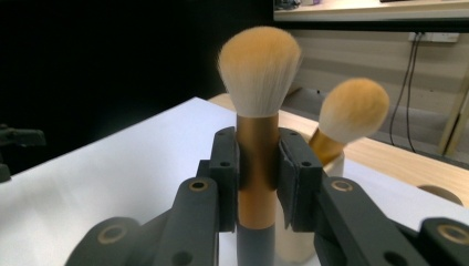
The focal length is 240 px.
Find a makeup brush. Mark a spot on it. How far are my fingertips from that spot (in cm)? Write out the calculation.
Where the fingertips would meet: pixel (253, 146), depth ≈ 11.2 cm
Makeup brush: pixel (355, 104), depth ≈ 18.1 cm
Forward = object depth − fingertip depth = 18.1 − 11.2 = 6.9 cm
Right of the fingertips ≈ 8.3 cm
Down from the fingertips ≈ -2.7 cm
Straight-line distance = √(forward² + right² + down²) = √(6.9² + 8.3² + (-2.7)²) = 11.1 cm
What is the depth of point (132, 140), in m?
0.520
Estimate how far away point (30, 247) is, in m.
0.314
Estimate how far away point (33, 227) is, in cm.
34.3
